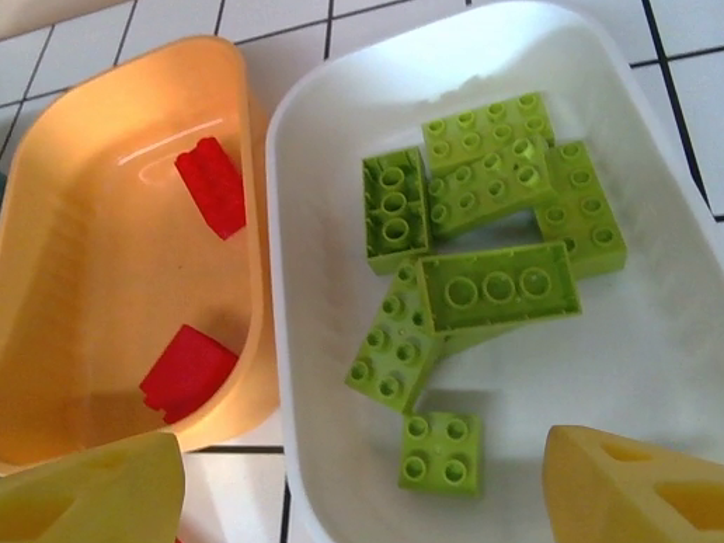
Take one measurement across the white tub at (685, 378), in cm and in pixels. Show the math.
Actual span ≈ 16.3 cm
Edge pixels: (281, 392), (701, 211)
Span in pixels = √((701 - 281)² + (392 - 211)²) = 457 px
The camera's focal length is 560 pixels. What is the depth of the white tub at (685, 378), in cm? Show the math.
Depth = focal length · actual span / span in pixels = 560 · 16.3 / 457 = 20.0 cm
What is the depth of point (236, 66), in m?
0.31
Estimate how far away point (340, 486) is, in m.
0.22
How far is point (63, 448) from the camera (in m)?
0.29
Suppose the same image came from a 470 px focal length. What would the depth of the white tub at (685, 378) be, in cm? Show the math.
Depth = focal length · actual span / span in pixels = 470 · 16.3 / 457 = 16.8 cm
